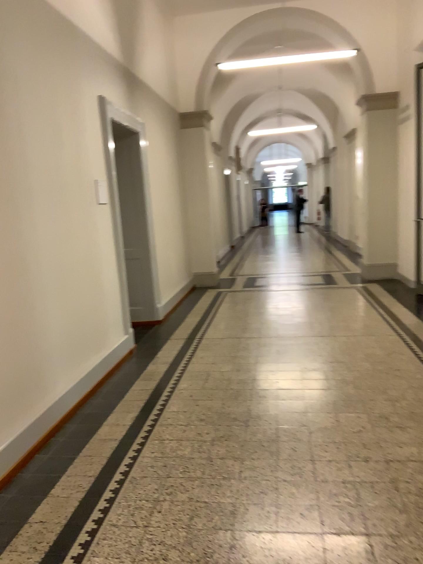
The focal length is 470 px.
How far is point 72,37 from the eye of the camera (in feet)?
12.7

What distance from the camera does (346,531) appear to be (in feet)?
6.86

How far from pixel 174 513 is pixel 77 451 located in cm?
92

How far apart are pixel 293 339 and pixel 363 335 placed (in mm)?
735

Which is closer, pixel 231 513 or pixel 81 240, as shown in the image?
pixel 231 513

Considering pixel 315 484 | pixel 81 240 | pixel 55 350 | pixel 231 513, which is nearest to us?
pixel 231 513

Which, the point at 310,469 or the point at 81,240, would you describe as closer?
the point at 310,469

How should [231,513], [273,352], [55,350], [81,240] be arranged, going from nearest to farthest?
[231,513], [55,350], [81,240], [273,352]

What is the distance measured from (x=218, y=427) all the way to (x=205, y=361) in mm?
1311

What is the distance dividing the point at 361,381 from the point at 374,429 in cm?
79

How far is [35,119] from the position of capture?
319cm

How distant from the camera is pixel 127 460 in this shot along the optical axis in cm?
278

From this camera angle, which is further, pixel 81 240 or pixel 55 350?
pixel 81 240

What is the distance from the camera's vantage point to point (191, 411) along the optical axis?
132 inches

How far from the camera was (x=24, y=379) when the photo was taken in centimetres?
292

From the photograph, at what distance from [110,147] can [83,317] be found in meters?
1.79

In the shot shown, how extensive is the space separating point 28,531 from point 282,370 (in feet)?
7.85

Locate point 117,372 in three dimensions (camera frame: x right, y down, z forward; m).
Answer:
(-0.87, 0.84, 4.31)

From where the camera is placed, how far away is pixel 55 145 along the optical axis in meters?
3.47

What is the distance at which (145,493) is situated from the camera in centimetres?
244

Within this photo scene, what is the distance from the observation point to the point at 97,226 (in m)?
4.22

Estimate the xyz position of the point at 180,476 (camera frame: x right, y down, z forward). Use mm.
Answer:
(-173, 1067, 2576)

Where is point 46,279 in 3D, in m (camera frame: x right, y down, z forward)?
(-1.14, 0.00, 3.25)
